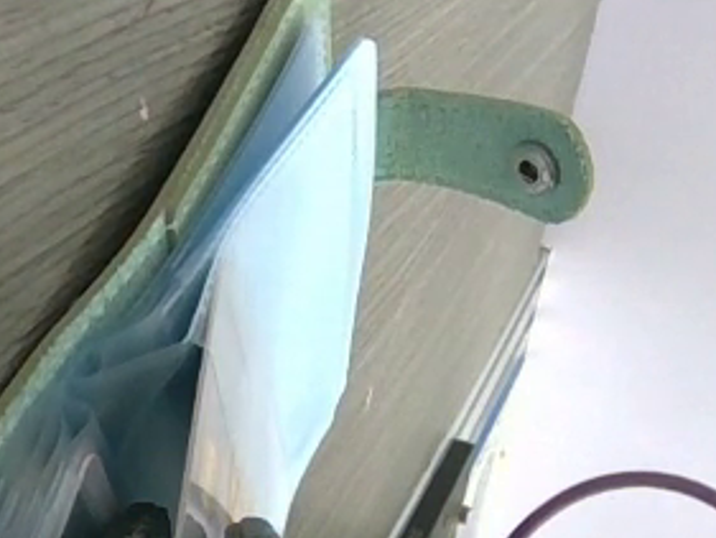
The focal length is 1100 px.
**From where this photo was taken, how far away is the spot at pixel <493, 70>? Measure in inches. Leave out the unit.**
14.3

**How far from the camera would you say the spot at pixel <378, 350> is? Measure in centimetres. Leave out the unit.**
30.7

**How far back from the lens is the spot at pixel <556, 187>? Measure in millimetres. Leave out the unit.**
203

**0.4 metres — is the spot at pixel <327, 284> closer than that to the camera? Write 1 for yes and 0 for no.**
1

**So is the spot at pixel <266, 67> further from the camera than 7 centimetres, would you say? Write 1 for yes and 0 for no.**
1

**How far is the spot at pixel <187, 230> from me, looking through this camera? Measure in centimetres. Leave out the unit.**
14.2

